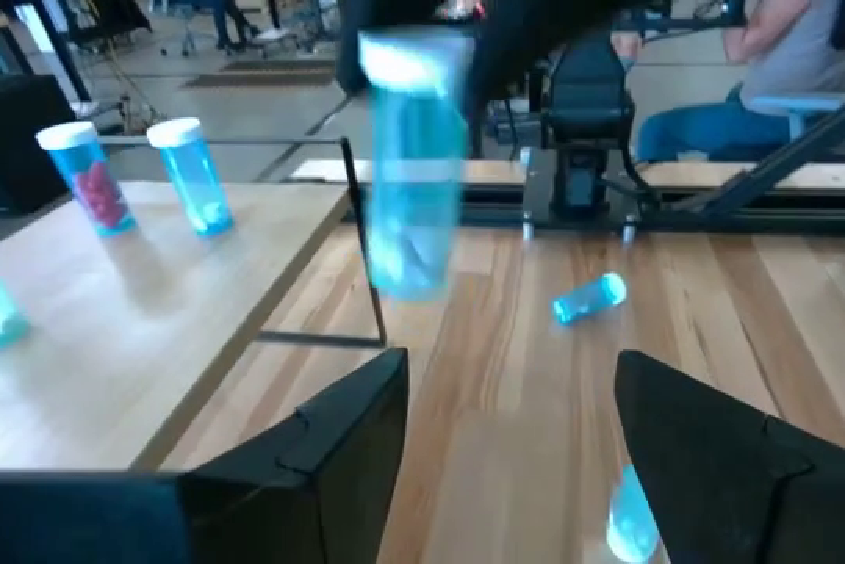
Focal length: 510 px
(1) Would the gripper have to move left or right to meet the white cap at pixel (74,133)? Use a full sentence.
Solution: To center on the white cap at pixel (74,133), the arm must translate left.
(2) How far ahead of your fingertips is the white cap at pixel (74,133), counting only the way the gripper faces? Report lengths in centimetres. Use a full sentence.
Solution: Along the tool axis, the white cap at pixel (74,133) sits beyond the tool tip by 19.1 cm.
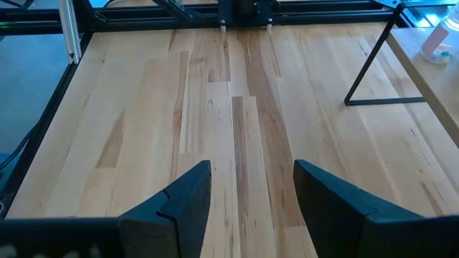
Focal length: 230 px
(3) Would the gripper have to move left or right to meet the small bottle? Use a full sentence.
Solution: To center on the small bottle, the arm must translate right.
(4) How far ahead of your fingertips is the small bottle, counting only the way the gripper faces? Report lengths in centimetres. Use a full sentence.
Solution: Along the tool axis, the small bottle sits beyond the tool tip by 17.2 cm.
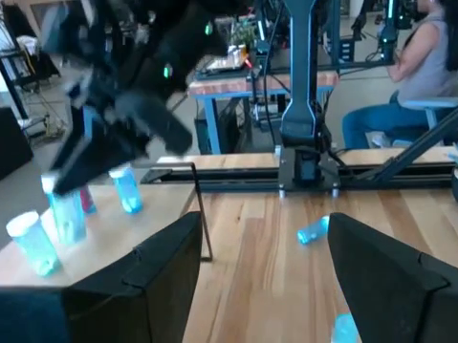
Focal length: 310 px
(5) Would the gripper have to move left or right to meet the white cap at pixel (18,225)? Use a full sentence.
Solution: To center on the white cap at pixel (18,225), the arm must translate left.
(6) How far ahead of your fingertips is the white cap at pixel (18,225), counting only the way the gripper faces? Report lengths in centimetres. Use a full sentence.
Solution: Along the tool axis, the white cap at pixel (18,225) sits beyond the tool tip by 15.7 cm.
